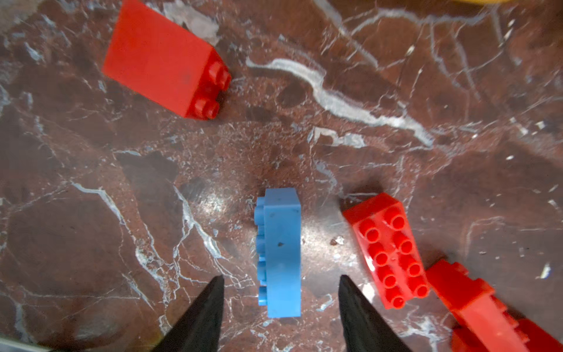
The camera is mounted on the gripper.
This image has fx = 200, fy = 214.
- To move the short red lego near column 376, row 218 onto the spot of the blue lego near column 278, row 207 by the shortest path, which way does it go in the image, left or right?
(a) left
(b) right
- a
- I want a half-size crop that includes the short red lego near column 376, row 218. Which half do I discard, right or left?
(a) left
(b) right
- a
